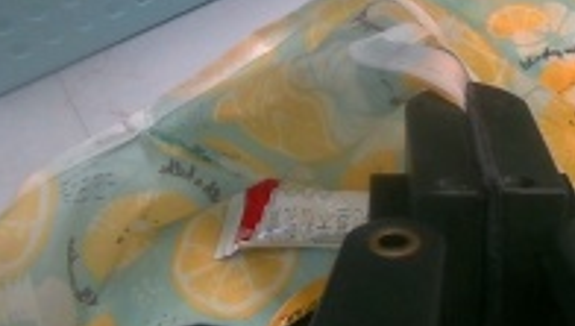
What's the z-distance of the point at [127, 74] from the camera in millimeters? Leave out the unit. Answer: 325
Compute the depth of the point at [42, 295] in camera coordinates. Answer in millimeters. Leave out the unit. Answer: 234
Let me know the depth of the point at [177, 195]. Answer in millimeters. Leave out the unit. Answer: 247
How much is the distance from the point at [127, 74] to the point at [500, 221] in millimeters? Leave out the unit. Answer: 271
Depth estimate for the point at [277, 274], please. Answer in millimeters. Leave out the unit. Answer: 246
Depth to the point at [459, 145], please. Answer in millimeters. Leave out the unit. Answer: 94
